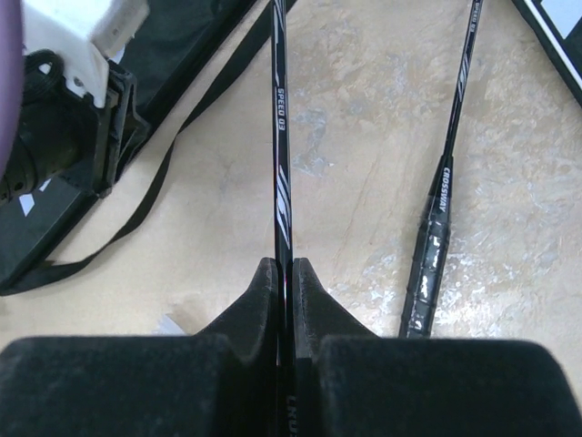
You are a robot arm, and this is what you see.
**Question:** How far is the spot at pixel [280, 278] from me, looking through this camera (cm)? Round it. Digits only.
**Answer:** 12

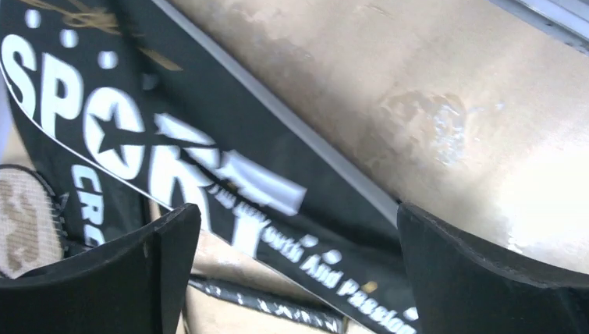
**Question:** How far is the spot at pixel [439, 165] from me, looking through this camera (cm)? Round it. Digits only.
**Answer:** 28

